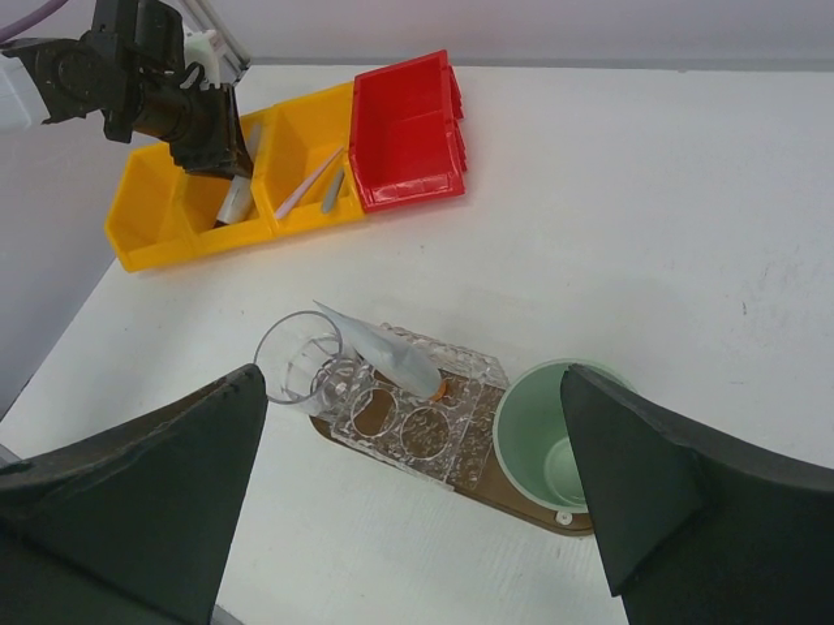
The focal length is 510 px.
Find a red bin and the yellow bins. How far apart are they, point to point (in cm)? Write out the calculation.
Red bin: at (407, 128), depth: about 66.3 cm
Yellow bins: at (150, 248), depth: about 65.9 cm
Gap in the image plane: about 37.1 cm
Depth gap = 66.3 - 65.9 = 0.4 cm
Straight-line distance = sqrt(gap in the image plane^2 + depth gap^2) = sqrt(37.1^2 + 0.4^2) = 37.1 cm
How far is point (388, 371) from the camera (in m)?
0.363
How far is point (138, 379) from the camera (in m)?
0.627
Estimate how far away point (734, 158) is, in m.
0.500
